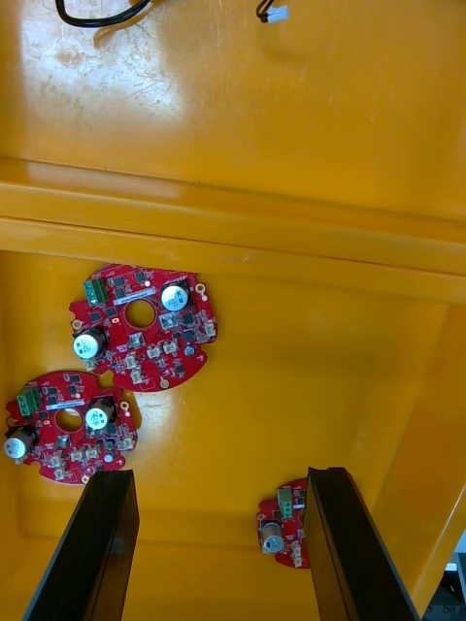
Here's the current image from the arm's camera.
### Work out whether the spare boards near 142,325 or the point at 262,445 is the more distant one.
the point at 262,445

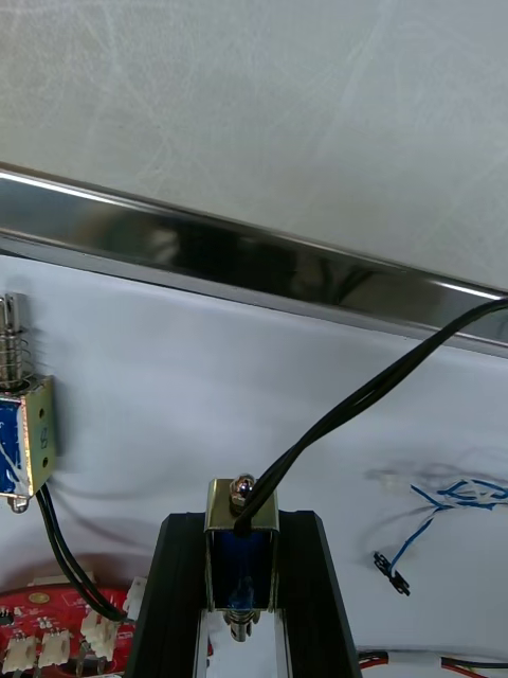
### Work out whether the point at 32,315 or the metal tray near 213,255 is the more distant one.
the point at 32,315

